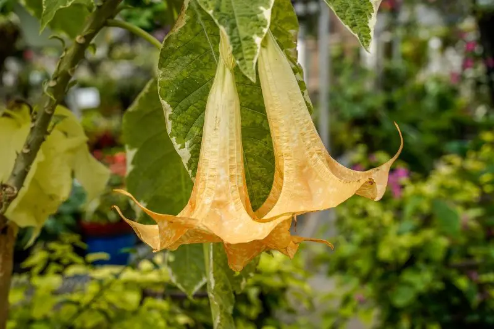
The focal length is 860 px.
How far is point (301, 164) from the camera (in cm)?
87.9
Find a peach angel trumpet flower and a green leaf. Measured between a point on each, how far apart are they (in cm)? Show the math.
Peach angel trumpet flower: pixel (221, 189), depth ≈ 86.6 cm
Green leaf: pixel (160, 179), depth ≈ 115.2 cm
Difference across the image ≈ 9.1 cm
Depth difference = 115.2 - 86.6 = 28.6 cm
Distance = sqrt(difference across the image^2 + depth difference^2) = sqrt(9.1^2 + 28.6^2) = 30.0 cm
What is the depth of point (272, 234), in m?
0.829
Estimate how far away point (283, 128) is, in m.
0.888
